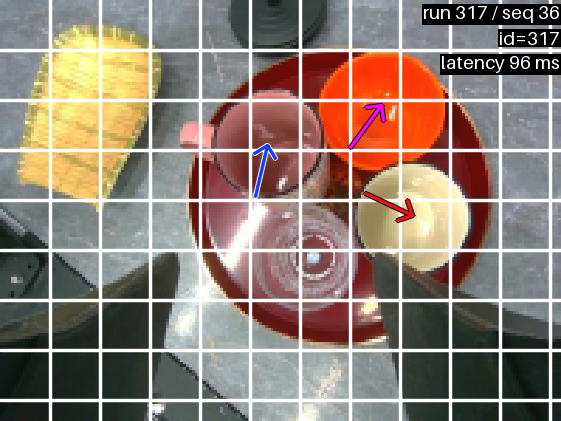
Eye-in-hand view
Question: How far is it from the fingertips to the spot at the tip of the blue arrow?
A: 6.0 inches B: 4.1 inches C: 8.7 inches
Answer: C

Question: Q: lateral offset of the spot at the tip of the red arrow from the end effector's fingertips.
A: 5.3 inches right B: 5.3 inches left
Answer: A

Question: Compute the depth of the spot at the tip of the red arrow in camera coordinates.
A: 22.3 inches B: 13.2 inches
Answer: B

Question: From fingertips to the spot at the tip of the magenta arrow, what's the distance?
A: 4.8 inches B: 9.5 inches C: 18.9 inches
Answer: B

